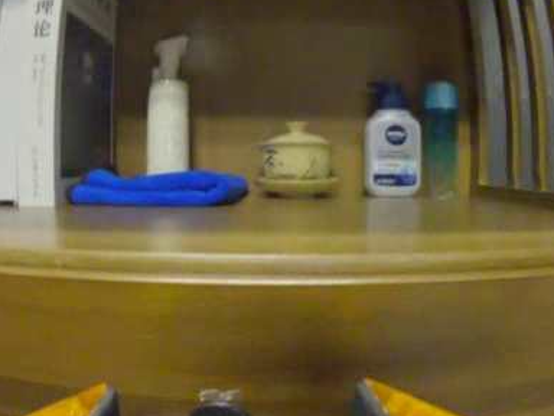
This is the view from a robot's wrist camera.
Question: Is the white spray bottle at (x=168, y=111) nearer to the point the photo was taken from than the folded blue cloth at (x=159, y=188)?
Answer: No.

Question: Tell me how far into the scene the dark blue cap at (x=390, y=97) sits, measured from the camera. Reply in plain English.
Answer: Looks like 48.1 cm.

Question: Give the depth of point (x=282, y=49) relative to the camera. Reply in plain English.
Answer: It's 50.6 cm away.

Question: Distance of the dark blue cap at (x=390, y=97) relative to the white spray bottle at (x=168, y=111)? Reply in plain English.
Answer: Looks like 23.8 cm.

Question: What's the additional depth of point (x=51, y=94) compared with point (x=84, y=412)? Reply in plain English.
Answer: by 22.2 cm

